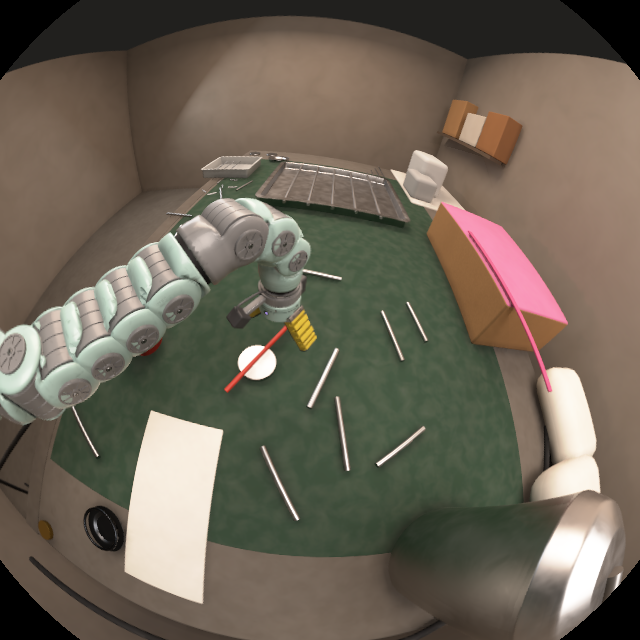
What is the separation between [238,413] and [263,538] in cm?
29.7

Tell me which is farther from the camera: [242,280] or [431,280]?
[431,280]

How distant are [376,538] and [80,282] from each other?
2855 millimetres

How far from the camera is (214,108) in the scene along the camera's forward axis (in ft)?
6.307

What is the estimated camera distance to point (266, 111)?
202.3cm

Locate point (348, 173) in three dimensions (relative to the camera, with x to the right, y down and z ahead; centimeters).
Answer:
(21.2, -108.8, 155.5)

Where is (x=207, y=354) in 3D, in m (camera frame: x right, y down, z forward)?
(-0.300, 0.092, 0.591)

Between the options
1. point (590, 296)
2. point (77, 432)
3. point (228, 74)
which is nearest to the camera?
point (77, 432)

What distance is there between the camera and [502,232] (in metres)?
0.978

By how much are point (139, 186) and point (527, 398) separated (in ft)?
15.644

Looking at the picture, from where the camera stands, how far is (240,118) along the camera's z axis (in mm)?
2072

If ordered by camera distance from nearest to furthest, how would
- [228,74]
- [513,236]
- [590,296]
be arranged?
[590,296], [513,236], [228,74]

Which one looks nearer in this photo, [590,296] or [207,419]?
[207,419]

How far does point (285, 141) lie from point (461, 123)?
1999 millimetres

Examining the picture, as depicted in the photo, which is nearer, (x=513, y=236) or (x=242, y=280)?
(x=242, y=280)

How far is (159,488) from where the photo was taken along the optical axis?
356 millimetres

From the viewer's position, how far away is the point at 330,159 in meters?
1.897

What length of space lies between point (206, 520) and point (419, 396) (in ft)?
2.001

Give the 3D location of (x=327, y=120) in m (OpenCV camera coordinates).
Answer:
(0.087, -2.302, 2.115)

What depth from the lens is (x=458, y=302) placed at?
0.852 m

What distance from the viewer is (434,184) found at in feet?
4.588

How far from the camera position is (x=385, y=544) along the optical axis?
0.354 m

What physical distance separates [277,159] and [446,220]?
4.892 feet
